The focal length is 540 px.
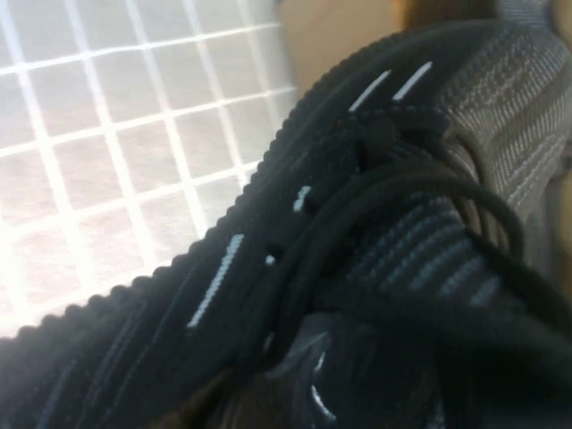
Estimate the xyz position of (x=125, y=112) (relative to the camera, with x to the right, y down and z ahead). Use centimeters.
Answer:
(-10.0, -7.1, 35.4)

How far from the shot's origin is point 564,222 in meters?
0.46

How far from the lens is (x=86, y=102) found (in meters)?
0.34

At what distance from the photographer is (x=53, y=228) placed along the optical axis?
1.081ft

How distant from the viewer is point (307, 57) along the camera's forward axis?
0.38 m

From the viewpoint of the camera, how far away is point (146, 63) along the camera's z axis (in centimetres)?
36.3

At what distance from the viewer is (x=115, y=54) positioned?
355 mm

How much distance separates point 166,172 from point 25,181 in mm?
85

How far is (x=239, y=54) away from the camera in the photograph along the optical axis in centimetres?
39.1

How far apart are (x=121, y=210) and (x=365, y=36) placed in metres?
0.18

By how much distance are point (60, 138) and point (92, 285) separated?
9.4 centimetres

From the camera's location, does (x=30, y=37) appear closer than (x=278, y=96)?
Yes

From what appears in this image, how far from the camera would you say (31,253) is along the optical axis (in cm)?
32.3

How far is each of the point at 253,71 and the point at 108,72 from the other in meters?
0.10

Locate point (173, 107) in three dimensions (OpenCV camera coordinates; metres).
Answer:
(-0.071, -0.077, 0.367)

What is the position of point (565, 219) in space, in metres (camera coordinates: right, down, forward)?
(0.241, -0.001, 0.455)

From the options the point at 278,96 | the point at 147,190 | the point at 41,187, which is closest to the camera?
the point at 41,187

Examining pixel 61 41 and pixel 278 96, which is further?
pixel 278 96

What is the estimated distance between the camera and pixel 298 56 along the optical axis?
0.39 metres

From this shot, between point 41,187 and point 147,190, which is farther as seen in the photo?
point 147,190

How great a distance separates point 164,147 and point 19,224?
3.97 inches

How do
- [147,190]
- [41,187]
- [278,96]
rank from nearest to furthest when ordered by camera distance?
[41,187] < [147,190] < [278,96]

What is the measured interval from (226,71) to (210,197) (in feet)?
0.30
